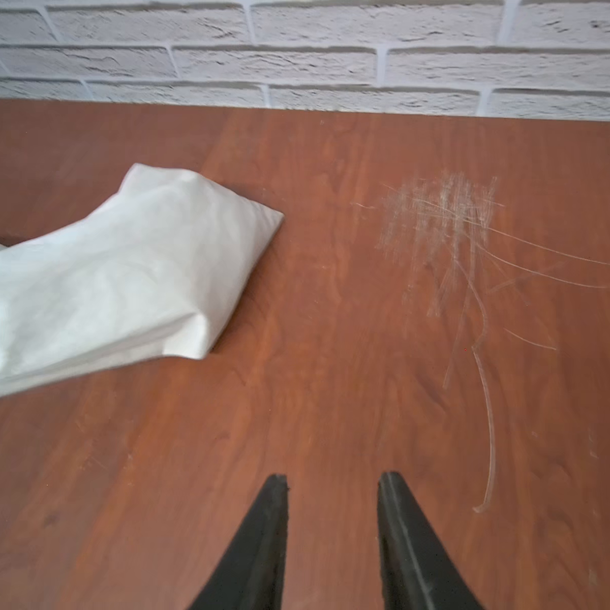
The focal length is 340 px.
> How far are the gripper fingertips from the soil bag at (x=102, y=285)?
275 millimetres.
